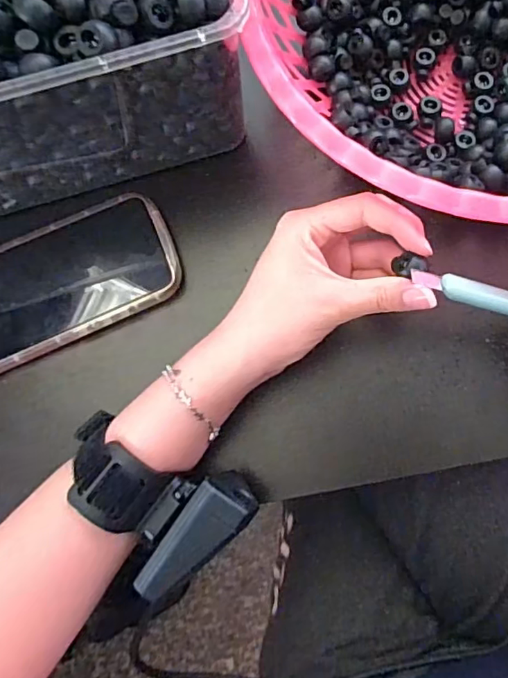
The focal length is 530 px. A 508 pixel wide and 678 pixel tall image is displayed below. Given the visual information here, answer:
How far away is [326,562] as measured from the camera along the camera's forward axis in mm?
479

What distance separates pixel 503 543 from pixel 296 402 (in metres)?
0.205

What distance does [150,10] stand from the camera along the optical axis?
242mm

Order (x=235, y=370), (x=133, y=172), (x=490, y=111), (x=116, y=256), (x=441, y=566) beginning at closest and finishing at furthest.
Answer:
1. (x=235, y=370)
2. (x=490, y=111)
3. (x=133, y=172)
4. (x=441, y=566)
5. (x=116, y=256)

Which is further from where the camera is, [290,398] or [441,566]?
[441,566]

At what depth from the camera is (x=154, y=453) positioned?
0.296 meters

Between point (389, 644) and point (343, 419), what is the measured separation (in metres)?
0.227

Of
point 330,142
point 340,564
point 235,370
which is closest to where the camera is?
point 330,142

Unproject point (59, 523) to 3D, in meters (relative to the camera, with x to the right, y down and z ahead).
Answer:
(-0.093, 0.088, 0.305)

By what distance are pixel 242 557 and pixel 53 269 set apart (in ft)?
2.479

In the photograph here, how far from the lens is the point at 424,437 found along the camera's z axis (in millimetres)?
336

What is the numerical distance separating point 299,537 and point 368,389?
23.0cm

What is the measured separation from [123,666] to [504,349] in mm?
1054

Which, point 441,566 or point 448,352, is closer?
point 448,352

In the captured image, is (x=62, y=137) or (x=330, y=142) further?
(x=62, y=137)

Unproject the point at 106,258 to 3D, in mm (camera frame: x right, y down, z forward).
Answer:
(-140, -85, 552)

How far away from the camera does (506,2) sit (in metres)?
0.303

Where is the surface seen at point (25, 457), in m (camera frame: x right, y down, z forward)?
(-0.136, 0.069, 0.376)

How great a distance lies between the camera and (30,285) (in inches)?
20.83

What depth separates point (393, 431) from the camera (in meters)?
0.339

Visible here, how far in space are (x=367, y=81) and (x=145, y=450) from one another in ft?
0.902

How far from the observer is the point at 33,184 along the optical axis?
0.357 m

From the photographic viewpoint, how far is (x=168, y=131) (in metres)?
0.326
